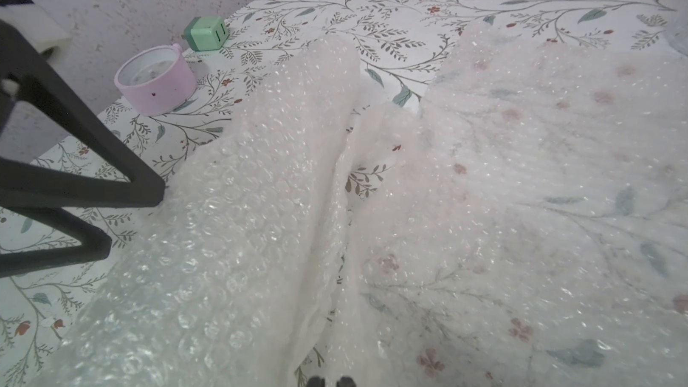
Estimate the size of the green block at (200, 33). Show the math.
True size ≈ 6.1 cm
Endpoints: (183, 34), (228, 32)
Apparent size = √((228 - 183)² + (34 - 32)²) = 45 px
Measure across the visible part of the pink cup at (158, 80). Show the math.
True size ≈ 7.9 cm
Endpoints: (124, 96), (189, 66)
Apparent size = √((189 - 124)² + (96 - 66)²) = 72 px
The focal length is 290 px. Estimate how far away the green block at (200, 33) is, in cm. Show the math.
Depth = focal length × true size / apparent size = 290 × 6.1 / 45 = 39.3 cm
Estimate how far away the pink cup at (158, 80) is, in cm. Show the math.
Depth = focal length × true size / apparent size = 290 × 7.9 / 72 = 31.8 cm
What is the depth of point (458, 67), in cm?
29.4
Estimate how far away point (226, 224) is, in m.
0.13
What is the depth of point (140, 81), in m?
0.35
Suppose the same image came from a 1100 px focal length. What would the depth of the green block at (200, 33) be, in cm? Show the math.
Depth = focal length × true size / apparent size = 1100 × 6.1 / 45 = 149.1 cm
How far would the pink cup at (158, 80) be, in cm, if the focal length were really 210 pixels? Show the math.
Depth = focal length × true size / apparent size = 210 × 7.9 / 72 = 23.0 cm
